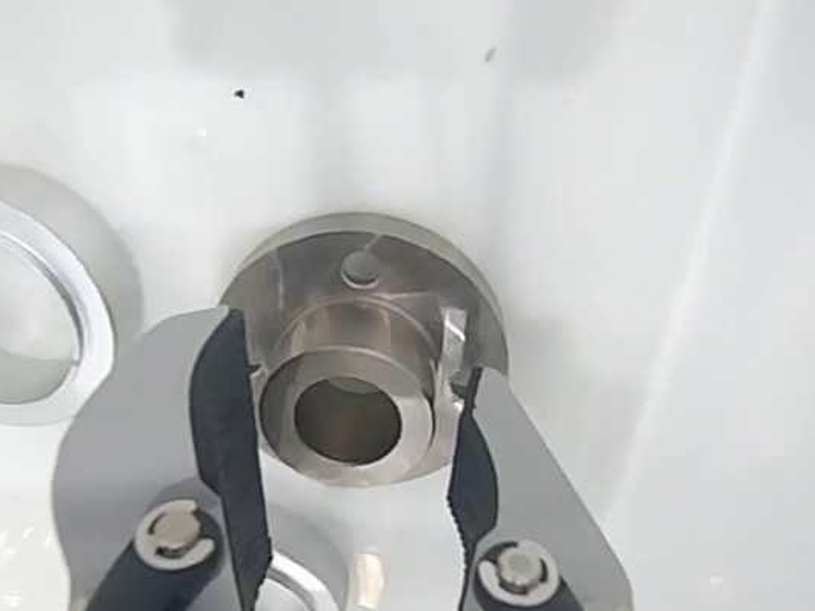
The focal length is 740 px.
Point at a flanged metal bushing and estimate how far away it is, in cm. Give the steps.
Pixel: (369, 322)
Opposite edges: (334, 214), (410, 477)
Size in the image = sqrt((410 - 334)^2 + (477 - 214)^2) = 274 px
True size ≈ 4.9 cm
Distance = focal length * true size / size in the image = 740 * 4.9 / 274 = 13.2 cm
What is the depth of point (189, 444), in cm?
10.3
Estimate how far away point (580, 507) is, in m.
0.10
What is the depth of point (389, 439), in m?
0.13
